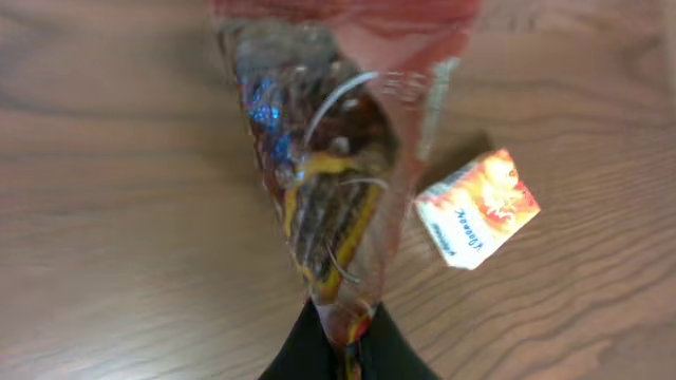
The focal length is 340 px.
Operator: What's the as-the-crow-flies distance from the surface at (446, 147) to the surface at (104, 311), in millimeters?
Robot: 241 mm
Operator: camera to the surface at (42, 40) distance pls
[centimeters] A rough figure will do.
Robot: 18 cm
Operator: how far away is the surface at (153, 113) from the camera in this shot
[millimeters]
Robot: 191 mm
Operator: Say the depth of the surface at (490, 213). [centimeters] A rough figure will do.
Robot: 22 cm
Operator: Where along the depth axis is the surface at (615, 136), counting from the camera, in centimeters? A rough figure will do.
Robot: 34 cm
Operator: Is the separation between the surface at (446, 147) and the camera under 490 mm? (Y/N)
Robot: Y
